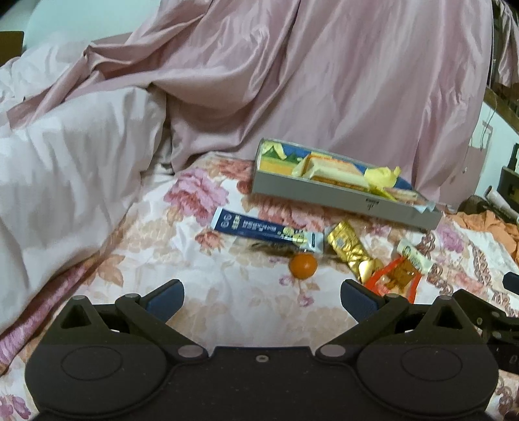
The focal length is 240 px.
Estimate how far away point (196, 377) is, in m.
0.050
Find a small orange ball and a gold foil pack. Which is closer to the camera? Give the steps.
Small orange ball: at (302, 265), depth ≈ 30.1 cm
Gold foil pack: at (348, 249), depth ≈ 33.4 cm
Depths: 30.1 < 33.4
Answer: small orange ball
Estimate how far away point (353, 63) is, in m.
0.528
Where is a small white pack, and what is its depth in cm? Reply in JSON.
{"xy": [415, 254], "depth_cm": 36.8}
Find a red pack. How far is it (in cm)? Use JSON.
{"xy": [394, 280], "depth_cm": 32.6}
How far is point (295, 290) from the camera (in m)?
0.288
